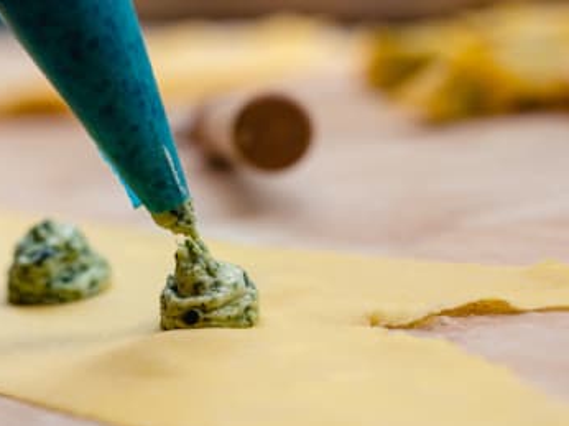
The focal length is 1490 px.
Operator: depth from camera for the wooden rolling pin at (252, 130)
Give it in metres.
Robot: about 0.570 metres
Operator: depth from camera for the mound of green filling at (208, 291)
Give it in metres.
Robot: about 0.426 metres
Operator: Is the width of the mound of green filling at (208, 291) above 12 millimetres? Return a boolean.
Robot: true
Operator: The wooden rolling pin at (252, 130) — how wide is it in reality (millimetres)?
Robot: about 28 millimetres
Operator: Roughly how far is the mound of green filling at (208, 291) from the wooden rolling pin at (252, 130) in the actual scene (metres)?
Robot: about 0.156 metres
